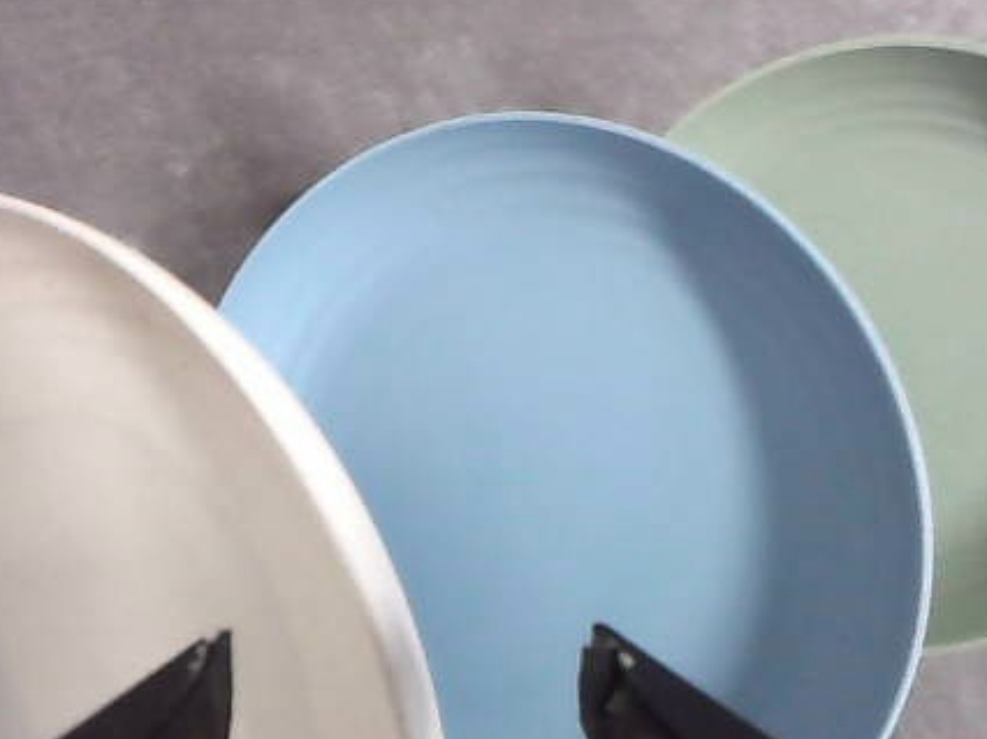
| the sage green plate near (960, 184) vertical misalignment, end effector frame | up: 3 centimeters |
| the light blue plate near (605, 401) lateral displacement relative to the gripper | right: 5 centimeters |
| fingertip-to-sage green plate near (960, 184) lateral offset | right: 18 centimeters |
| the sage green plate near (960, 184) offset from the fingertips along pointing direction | 23 centimeters |
